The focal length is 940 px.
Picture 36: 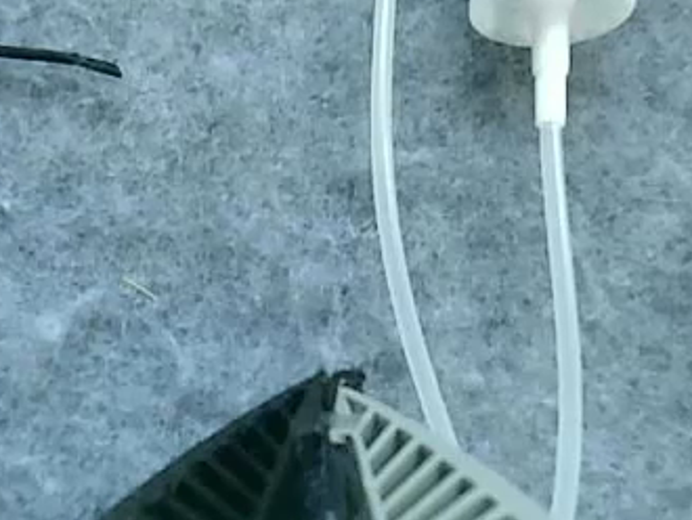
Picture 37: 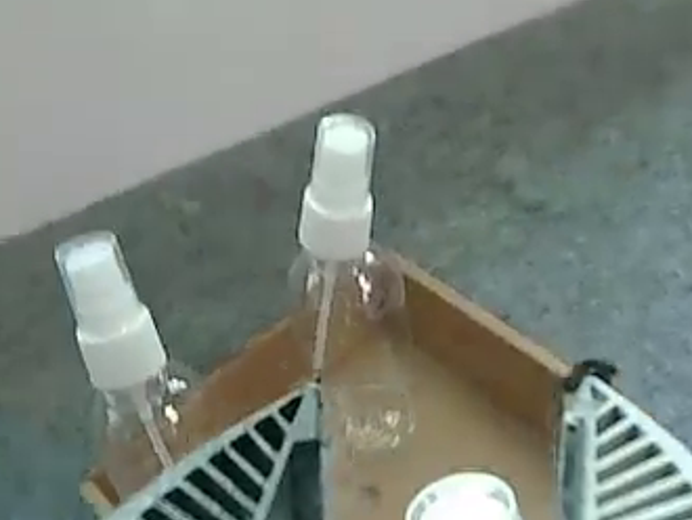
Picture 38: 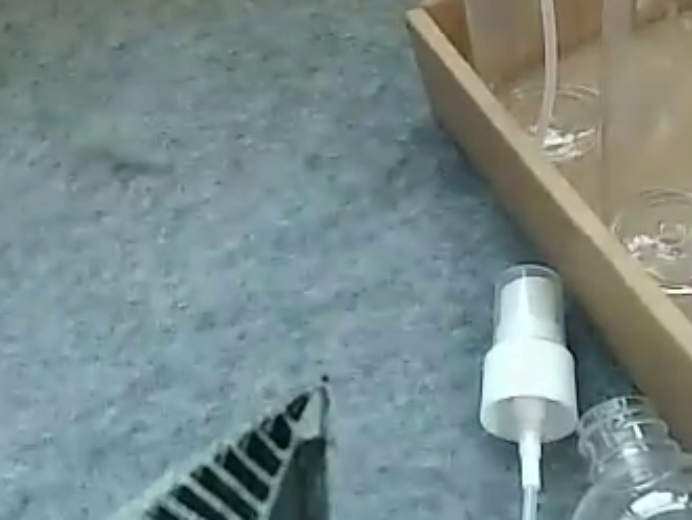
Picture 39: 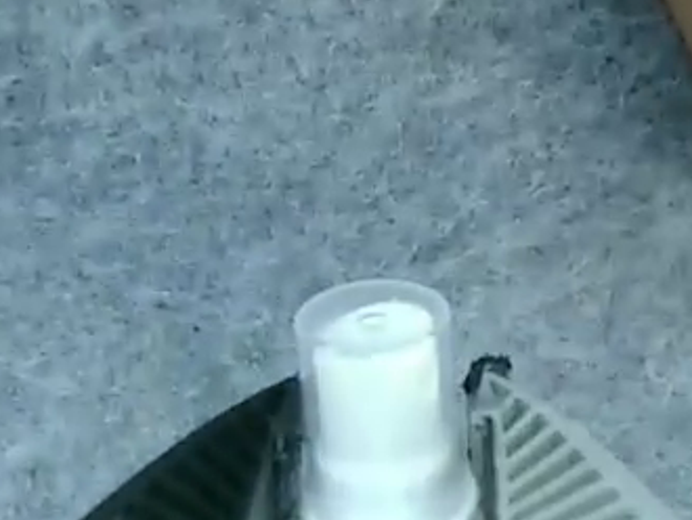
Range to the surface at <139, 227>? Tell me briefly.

Depth: 16.8 centimetres.

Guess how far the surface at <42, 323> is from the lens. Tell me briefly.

Roughly 17.3 centimetres.

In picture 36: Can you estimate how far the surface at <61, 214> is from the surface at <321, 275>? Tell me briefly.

Roughly 4.2 centimetres in a straight line.

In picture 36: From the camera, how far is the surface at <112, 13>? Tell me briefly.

About 15.3 centimetres.

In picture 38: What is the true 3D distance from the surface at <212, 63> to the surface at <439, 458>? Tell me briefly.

Straight line: 18.1 centimetres.

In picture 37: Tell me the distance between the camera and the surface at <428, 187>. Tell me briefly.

Somewhere near 48.4 centimetres.

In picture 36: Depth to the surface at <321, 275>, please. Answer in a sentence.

That's 14.3 centimetres.

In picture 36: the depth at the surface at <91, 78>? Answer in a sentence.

The surface at <91, 78> sits about 15.2 centimetres away.

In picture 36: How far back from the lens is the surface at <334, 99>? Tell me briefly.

14.7 centimetres.

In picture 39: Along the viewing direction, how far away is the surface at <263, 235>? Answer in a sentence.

The camera is 16.6 centimetres from the surface at <263, 235>.

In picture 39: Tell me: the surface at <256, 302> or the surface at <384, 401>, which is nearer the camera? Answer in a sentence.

The surface at <384, 401> is in front.

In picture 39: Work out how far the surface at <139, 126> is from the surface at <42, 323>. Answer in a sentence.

It comes to 4.1 centimetres.

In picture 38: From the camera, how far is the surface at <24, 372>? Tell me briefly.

27.9 centimetres.

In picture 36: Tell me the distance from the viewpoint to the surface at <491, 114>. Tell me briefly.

Looks like 14.4 centimetres.

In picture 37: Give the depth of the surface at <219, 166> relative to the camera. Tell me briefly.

Roughly 51.9 centimetres from the viewpoint.

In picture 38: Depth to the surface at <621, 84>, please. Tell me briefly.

Looks like 21.4 centimetres.

